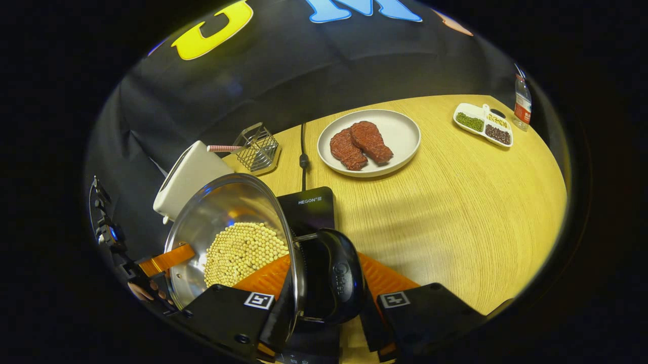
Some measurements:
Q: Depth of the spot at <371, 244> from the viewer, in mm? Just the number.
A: 206
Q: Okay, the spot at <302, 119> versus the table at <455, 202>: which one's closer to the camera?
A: table at <455, 202>
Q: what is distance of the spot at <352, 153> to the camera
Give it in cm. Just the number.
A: 29.5
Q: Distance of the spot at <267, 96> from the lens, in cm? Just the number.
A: 41.0
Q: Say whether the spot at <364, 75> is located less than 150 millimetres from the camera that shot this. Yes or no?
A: No.
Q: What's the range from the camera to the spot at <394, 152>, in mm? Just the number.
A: 280
